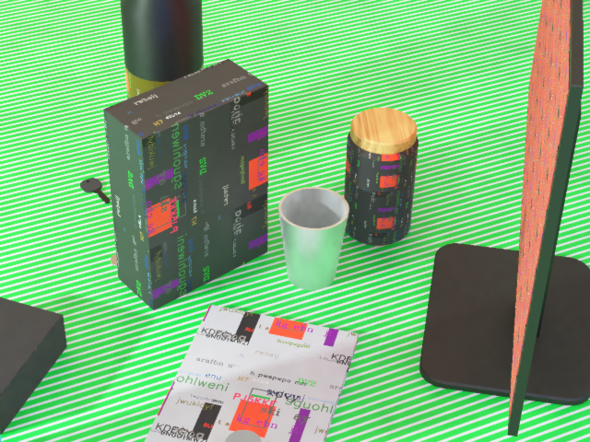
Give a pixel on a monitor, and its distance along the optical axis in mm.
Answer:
(489, 273), 1360 mm

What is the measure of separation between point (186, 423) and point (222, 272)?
224 millimetres

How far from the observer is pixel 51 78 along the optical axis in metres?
1.67

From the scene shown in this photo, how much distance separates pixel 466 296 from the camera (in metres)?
1.33

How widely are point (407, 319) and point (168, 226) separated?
0.27 meters

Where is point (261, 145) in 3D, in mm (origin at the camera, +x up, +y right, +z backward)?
(77, -35, -1299)

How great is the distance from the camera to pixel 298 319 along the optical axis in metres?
1.31

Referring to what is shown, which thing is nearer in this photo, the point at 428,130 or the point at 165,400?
the point at 165,400

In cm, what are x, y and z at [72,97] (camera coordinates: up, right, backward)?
(16.0, -28.8, -163.5)

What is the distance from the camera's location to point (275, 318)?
1.30 m

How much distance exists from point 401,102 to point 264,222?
14.13 inches

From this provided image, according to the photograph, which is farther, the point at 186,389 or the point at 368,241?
the point at 368,241

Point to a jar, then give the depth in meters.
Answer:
(380, 176), 1.341 meters

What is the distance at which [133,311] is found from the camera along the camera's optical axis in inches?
51.84

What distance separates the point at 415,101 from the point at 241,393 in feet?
1.88

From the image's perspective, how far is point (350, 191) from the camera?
137.6cm

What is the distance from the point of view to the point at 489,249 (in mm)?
1393

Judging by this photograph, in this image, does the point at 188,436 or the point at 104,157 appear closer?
the point at 188,436

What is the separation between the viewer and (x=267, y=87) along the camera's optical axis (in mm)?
1261
